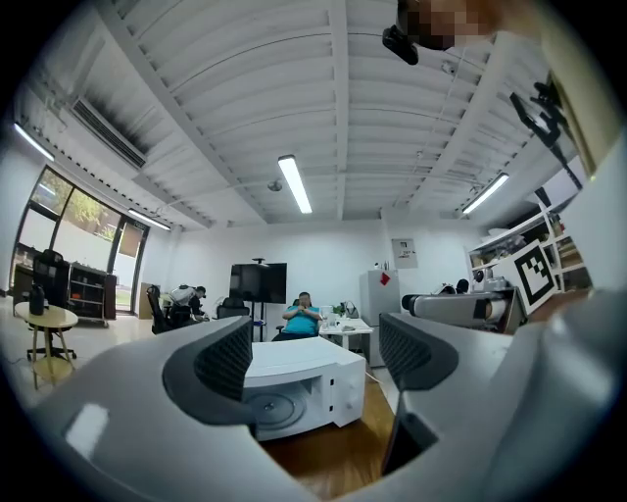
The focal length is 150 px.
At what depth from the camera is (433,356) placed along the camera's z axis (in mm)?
44
